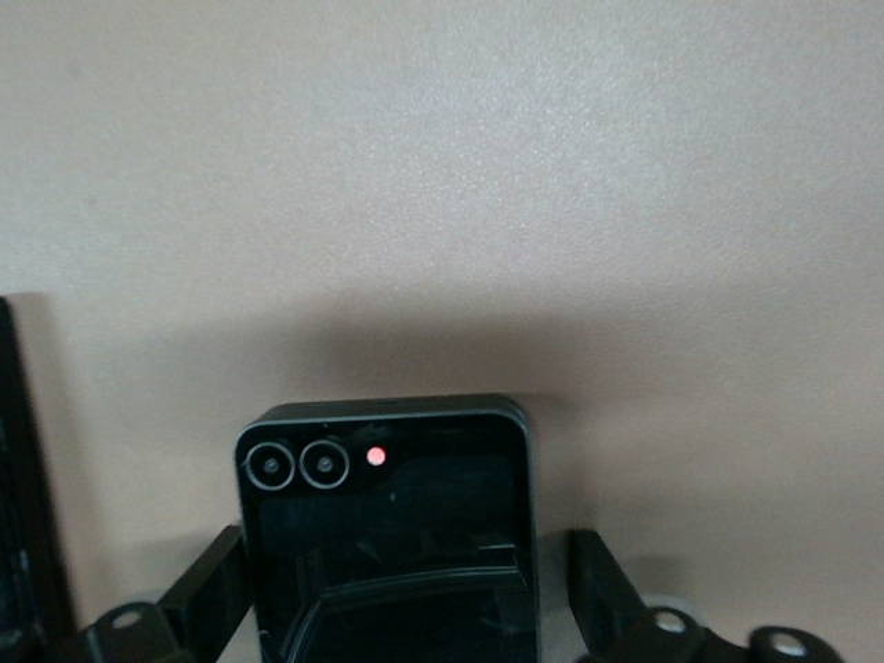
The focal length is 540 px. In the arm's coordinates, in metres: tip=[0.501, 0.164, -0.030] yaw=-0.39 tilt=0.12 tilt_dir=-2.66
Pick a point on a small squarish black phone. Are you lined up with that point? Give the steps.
Small squarish black phone: at (387, 532)
Going straight down, the gripper lands at: (412, 539)
Offset right in the picture ≈ -0.001 m
Offset up in the picture ≈ 0.022 m
Picture right, in the arm's axes = (cos(yaw), sin(yaw)) = (cos(-0.39), sin(-0.39)) = (0.925, -0.380)
Picture up, in the arm's axes = (-sin(yaw), cos(yaw)) = (0.380, 0.925)
Move = offset right × picture right + offset up × picture up = -0.001 × (0.925, -0.380) + 0.022 × (0.380, 0.925) = (0.007, 0.021) m
Goal = tip + move = (0.501, 0.164) + (0.007, 0.021) = (0.508, 0.185) m
Length of the move = √(0.007² + 0.021²) = 0.022 m
Lined up (within 0.02 m)? 0.022 ≥ 0.02, so no
